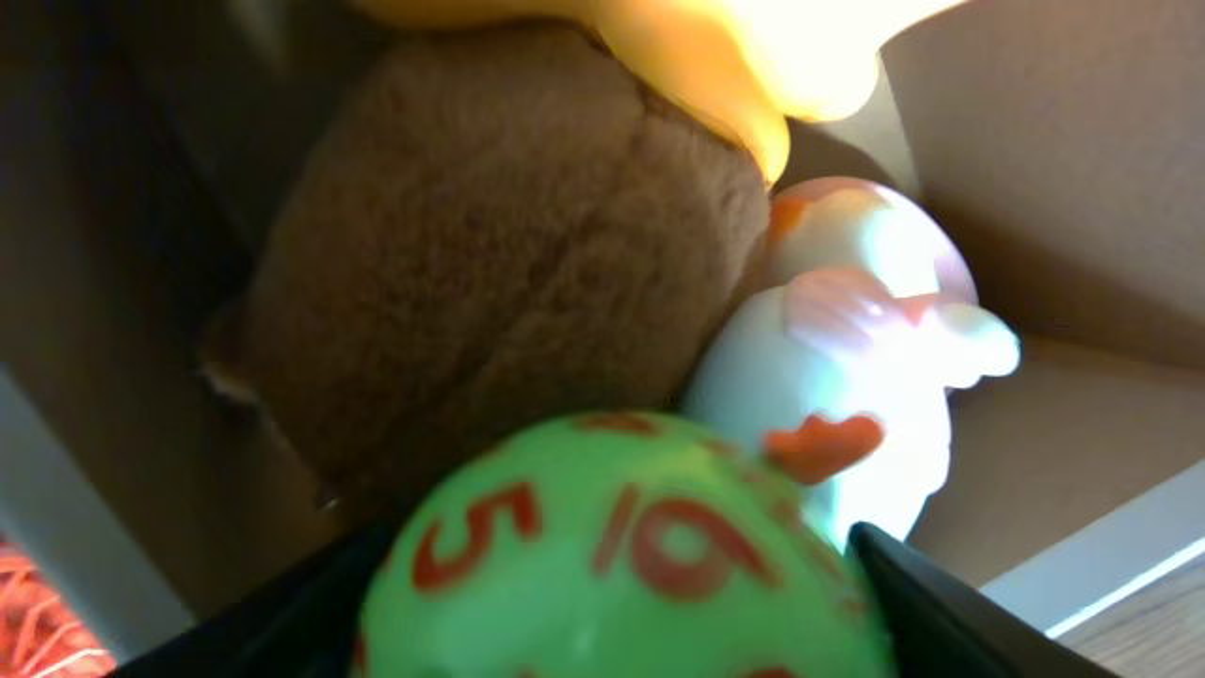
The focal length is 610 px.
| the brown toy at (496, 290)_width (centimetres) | 6.7 |
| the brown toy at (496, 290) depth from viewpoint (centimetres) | 9.1 |
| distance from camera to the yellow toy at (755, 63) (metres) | 0.113 |
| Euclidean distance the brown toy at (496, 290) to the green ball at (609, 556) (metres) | 0.044 |
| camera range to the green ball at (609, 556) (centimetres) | 6.4 |
